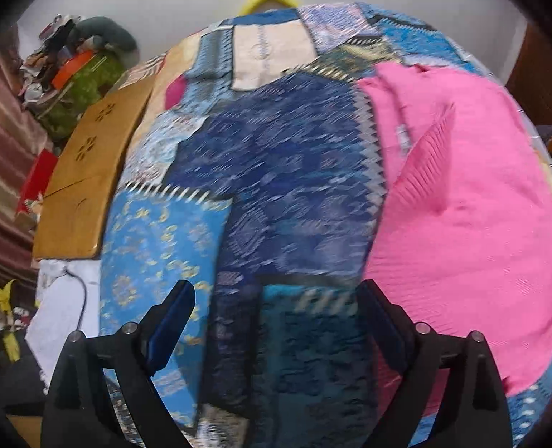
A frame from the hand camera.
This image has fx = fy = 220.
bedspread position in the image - (275, 193)
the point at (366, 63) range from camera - 27 centimetres.
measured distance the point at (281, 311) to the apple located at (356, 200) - No apple in this image.
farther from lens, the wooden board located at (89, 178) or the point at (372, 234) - The wooden board located at (89, 178).
